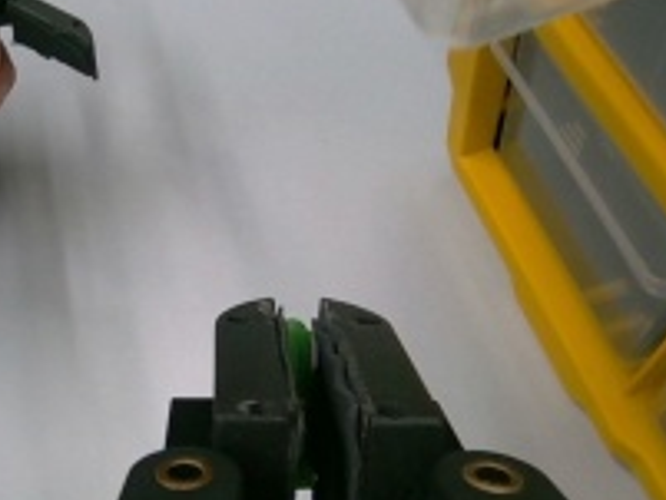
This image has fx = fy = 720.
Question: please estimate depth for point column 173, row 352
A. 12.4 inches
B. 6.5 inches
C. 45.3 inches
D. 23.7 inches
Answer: A. 12.4 inches

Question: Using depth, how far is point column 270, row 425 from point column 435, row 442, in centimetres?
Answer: 1.7 centimetres

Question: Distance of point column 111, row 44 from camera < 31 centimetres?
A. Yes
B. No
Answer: B. No

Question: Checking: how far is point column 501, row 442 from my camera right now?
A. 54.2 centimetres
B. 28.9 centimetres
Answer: B. 28.9 centimetres

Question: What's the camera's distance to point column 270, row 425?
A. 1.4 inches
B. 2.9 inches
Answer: B. 2.9 inches

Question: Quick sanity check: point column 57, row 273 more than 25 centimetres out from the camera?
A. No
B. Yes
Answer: B. Yes

